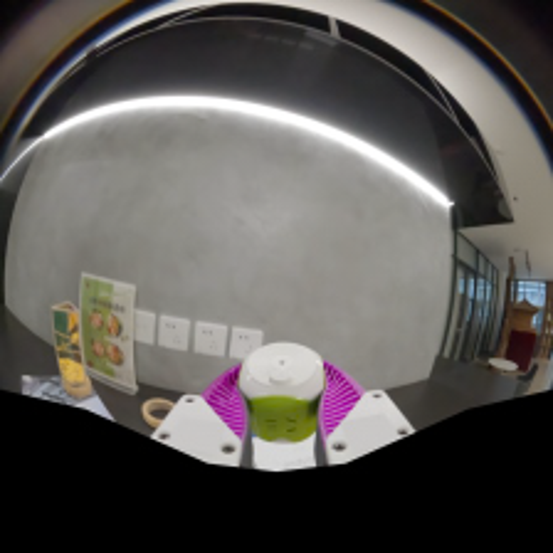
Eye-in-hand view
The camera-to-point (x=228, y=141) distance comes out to 562 millimetres.
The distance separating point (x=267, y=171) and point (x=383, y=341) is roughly 707 millimetres.
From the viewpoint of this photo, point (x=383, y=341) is 704 millimetres away.
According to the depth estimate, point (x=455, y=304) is 3318 millimetres from the camera.
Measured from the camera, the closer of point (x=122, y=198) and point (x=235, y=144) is point (x=122, y=198).
